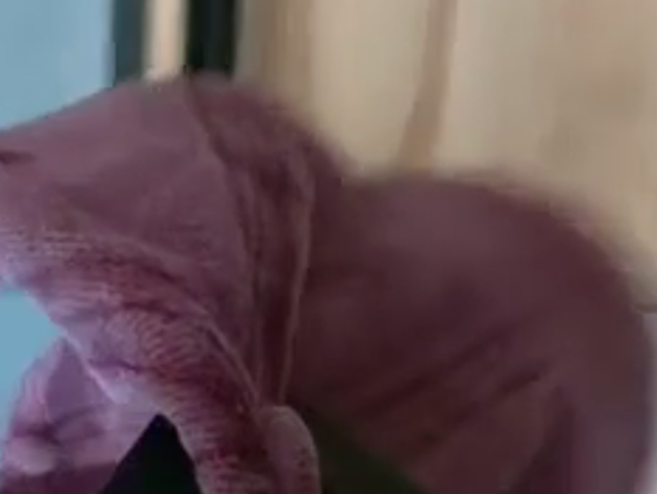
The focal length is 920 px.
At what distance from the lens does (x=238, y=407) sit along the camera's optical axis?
0.091 meters

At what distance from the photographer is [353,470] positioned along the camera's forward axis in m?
0.085

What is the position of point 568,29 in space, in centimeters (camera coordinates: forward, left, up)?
(38.7, -9.3, 8.6)

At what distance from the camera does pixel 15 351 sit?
1563 millimetres

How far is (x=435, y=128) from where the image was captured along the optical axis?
0.408m

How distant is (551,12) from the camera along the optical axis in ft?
1.273

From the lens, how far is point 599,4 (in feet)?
1.255

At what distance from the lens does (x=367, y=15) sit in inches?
16.10

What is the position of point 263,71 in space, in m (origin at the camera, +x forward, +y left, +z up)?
(0.426, 0.031, 0.080)

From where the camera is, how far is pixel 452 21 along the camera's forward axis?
0.399m

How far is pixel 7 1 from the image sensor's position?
146.4 cm

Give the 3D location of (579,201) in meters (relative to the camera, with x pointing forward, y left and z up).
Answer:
(0.396, -0.101, 0.018)
